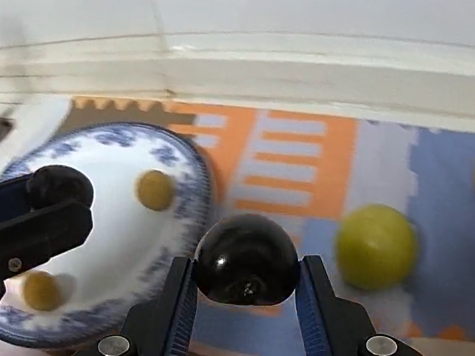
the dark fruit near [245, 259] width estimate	2.9 centimetres
